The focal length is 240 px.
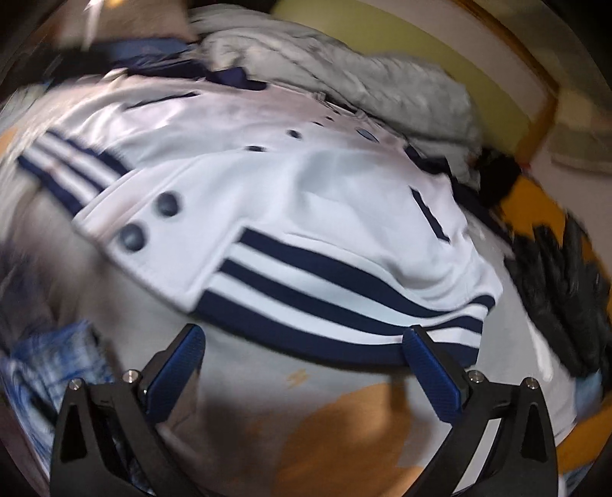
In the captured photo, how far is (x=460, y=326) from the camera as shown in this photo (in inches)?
4.64

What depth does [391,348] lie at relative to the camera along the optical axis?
0.109 meters

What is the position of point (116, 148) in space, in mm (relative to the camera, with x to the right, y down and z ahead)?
(-148, -87, 125)

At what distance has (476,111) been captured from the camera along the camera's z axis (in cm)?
51.6

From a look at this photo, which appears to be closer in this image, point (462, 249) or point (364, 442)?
point (364, 442)

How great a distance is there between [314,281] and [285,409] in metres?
0.066

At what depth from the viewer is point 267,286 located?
4.45 inches

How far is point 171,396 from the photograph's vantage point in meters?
0.065

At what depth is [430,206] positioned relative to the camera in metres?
0.273

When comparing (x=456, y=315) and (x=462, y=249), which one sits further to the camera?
(x=462, y=249)

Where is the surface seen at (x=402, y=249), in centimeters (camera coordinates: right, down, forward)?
(6.6, -0.6, 14.8)

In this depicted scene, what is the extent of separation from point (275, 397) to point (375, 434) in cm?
5.8

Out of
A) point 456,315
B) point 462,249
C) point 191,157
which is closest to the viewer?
point 456,315

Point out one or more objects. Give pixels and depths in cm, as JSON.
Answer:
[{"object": "striped hem", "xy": [344, 302], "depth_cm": 12.2}, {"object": "jacket", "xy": [306, 191], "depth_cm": 16.9}]

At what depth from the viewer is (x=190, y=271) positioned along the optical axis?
0.105 meters

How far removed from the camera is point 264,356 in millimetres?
101

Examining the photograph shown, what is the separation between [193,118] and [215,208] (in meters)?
0.183

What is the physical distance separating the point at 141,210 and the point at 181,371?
0.095 metres
